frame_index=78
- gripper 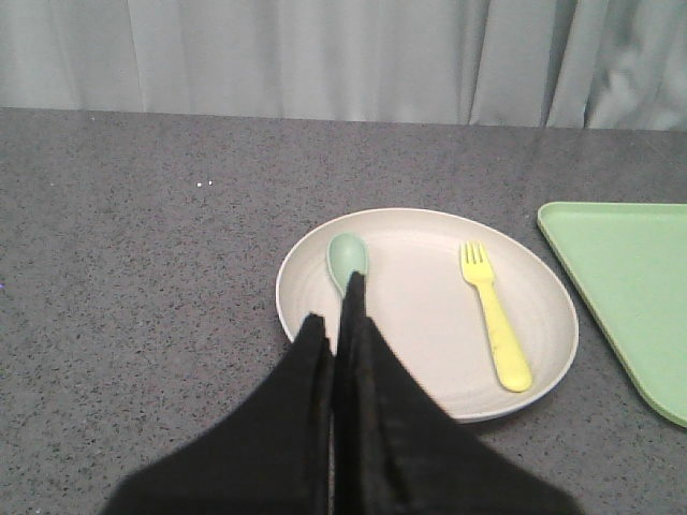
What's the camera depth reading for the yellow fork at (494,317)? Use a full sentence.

From the lens, the yellow fork at (494,317) is about 409 mm away.

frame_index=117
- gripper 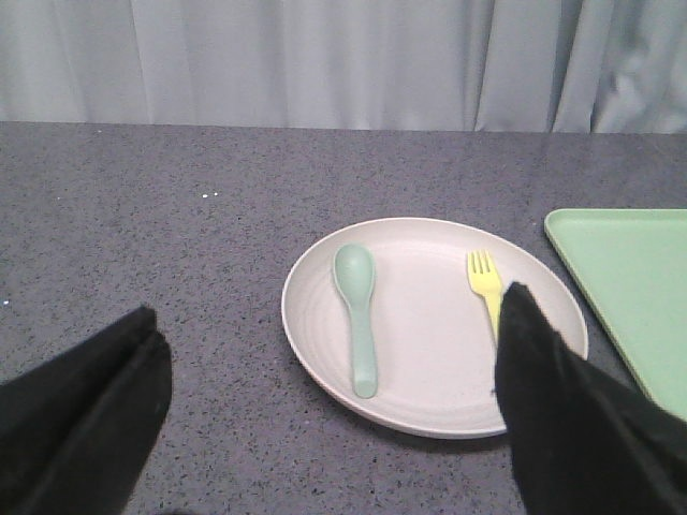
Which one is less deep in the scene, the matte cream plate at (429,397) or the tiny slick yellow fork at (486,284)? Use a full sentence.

Looking at the matte cream plate at (429,397) and the tiny slick yellow fork at (486,284), what sits nearer the lens is the matte cream plate.

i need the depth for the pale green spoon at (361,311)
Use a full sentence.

The range from the camera to the pale green spoon at (361,311) is 414 mm.

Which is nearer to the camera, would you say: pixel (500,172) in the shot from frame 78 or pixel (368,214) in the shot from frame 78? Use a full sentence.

Of pixel (500,172) in the shot from frame 78 and pixel (368,214) in the shot from frame 78, the shallower in depth is pixel (368,214) in the shot from frame 78.

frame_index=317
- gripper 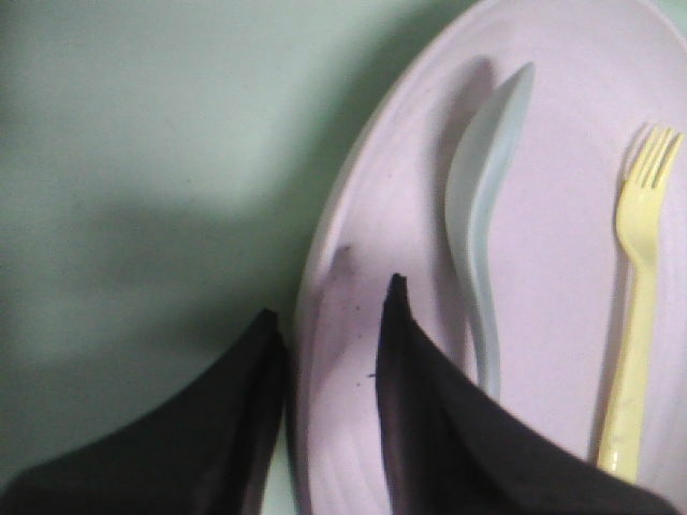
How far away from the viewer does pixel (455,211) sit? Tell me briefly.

Pixel (455,211) sits 157 mm from the camera.

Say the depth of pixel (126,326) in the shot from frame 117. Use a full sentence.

Judging by eye, pixel (126,326) in the shot from frame 117 is 89 mm from the camera.

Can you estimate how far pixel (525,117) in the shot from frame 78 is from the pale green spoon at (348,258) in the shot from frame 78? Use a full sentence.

The actual distance between the pale green spoon at (348,258) in the shot from frame 78 and pixel (525,117) in the shot from frame 78 is close to 423 mm.

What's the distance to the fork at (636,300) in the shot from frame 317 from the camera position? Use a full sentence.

The fork at (636,300) in the shot from frame 317 sits 216 mm from the camera.

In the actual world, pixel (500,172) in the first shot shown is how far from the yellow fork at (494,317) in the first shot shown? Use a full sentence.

The straight-line distance between pixel (500,172) in the first shot shown and the yellow fork at (494,317) in the first shot shown is 271 mm.

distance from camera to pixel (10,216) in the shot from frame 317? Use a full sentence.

The distance from the camera to pixel (10,216) in the shot from frame 317 is 101 mm.

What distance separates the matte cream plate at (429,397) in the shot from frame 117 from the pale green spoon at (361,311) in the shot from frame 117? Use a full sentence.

The matte cream plate at (429,397) in the shot from frame 117 and the pale green spoon at (361,311) in the shot from frame 117 sit about 84 mm from each other.

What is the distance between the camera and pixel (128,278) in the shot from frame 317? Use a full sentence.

The camera sees pixel (128,278) in the shot from frame 317 at a depth of 115 mm.

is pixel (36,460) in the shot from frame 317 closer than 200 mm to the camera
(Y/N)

Y.

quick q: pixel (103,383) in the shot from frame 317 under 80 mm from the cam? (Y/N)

N.

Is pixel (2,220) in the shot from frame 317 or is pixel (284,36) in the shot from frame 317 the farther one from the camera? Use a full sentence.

Between pixel (2,220) in the shot from frame 317 and pixel (284,36) in the shot from frame 317, the one lying at greater depth is pixel (284,36) in the shot from frame 317.

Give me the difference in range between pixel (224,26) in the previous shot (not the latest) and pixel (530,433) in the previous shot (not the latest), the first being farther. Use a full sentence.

The depth gap between pixel (530,433) in the previous shot (not the latest) and the farther pixel (224,26) in the previous shot (not the latest) is 556 mm.

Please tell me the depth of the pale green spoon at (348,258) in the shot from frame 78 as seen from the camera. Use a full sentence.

The camera is separated from the pale green spoon at (348,258) in the shot from frame 78 by 447 mm.

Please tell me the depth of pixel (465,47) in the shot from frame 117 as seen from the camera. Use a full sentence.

Judging by eye, pixel (465,47) in the shot from frame 117 is 673 mm from the camera.

